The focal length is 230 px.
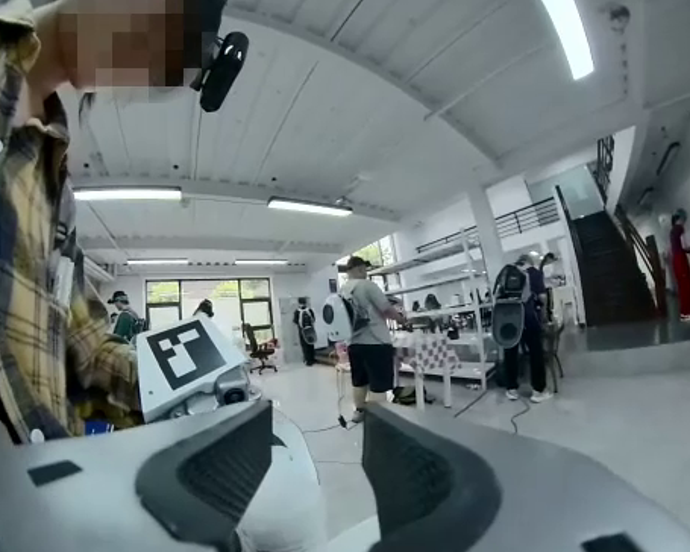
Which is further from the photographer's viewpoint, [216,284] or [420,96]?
[216,284]

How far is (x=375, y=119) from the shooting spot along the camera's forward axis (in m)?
1.958

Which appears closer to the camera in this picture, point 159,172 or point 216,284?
point 159,172

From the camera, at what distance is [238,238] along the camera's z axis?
4.216 m

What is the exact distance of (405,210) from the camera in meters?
4.016

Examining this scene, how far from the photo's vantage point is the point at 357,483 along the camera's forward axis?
115.3cm

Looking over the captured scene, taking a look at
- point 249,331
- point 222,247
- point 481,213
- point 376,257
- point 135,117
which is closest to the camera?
point 135,117

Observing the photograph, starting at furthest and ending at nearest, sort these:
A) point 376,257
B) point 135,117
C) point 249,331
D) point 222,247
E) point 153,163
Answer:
point 376,257 > point 249,331 > point 222,247 > point 153,163 > point 135,117

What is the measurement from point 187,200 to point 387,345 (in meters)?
2.986

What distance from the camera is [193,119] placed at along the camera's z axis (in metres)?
1.485

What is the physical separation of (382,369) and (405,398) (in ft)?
2.857

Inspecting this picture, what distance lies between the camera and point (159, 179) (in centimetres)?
200.9

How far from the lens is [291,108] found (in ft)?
5.523

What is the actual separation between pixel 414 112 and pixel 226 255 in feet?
14.327

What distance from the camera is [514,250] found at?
20.877 feet

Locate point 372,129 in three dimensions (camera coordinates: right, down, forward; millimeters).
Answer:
(297, -1458, 2100)

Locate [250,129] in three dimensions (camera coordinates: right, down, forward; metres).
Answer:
(-0.829, -1.363, 1.810)

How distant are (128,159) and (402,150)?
2.960m

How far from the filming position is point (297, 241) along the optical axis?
4902 mm

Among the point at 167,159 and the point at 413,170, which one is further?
the point at 413,170

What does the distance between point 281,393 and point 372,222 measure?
337.8 centimetres

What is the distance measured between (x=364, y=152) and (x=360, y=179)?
1.025 ft

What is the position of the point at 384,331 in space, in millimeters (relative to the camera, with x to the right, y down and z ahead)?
(337, 465, 1905)
